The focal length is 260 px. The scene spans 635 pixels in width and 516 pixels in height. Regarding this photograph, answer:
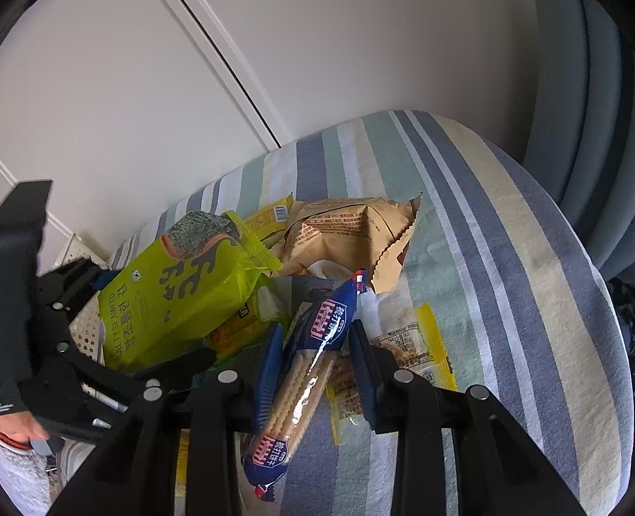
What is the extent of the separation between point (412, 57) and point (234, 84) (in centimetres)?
20.7

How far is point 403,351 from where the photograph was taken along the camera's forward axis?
5.23 inches

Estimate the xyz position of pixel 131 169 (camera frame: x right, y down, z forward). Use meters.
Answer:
(-0.261, -0.127, 0.277)

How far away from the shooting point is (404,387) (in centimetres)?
6.9

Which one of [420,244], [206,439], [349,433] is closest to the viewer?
[206,439]

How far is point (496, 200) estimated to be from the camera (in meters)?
0.156

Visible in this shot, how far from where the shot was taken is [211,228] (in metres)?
0.161

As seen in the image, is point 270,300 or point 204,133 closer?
point 270,300

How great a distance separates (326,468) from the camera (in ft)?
0.356

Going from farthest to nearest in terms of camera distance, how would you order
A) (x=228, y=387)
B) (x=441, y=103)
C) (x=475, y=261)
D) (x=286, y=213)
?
(x=441, y=103), (x=286, y=213), (x=475, y=261), (x=228, y=387)

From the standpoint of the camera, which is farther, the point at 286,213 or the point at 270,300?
the point at 286,213

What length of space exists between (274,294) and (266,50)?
0.810 ft

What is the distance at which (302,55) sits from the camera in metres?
0.211

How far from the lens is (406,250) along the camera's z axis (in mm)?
155

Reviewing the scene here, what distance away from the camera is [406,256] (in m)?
0.164

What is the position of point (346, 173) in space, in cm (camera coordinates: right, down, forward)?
(2.7, -7.9, 23.0)

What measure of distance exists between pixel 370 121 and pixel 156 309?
0.921ft

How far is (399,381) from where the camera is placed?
2.82 inches

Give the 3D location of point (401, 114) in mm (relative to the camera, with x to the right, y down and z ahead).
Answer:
(98, -168, 254)

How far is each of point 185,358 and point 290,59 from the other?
0.288 m

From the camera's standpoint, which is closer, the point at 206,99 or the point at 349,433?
the point at 349,433

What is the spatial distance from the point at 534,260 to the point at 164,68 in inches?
14.99

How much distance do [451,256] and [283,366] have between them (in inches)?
4.79
